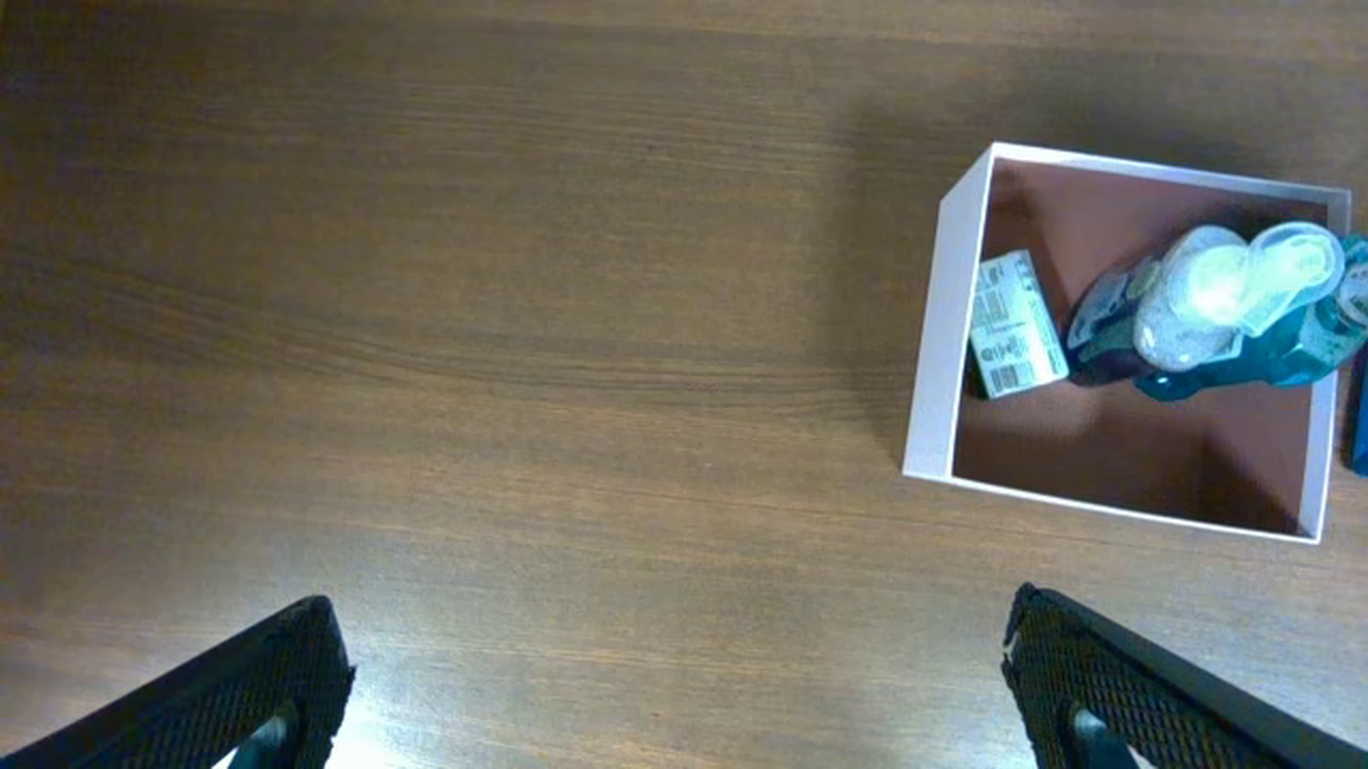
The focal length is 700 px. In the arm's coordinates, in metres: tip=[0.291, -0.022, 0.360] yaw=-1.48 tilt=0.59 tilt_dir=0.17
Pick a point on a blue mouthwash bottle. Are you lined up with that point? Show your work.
Blue mouthwash bottle: pixel (1313, 340)
Spot straight below the gripper: (715, 508)
Offset right in the picture ≈ 0.280 m
Offset up in the picture ≈ 0.086 m
Picture right, in the arm's axes = (cos(yaw), sin(yaw)) = (cos(-1.48), sin(-1.48)) = (0.091, -0.996)
Picture up, in the arm's axes = (-sin(yaw), cos(yaw)) = (0.996, 0.091)
Move = offset right · picture right + offset up · picture up = 0.280 · (0.091, -0.996) + 0.086 · (0.996, 0.091) = (0.111, -0.271) m
New position = tip + move = (0.291, -0.022) + (0.111, -0.271) = (0.402, -0.293) m
Distance to move = √(0.111² + (-0.271)²) = 0.293 m
Lined up (within 0.02 m)? 0.293 ≥ 0.02, so no
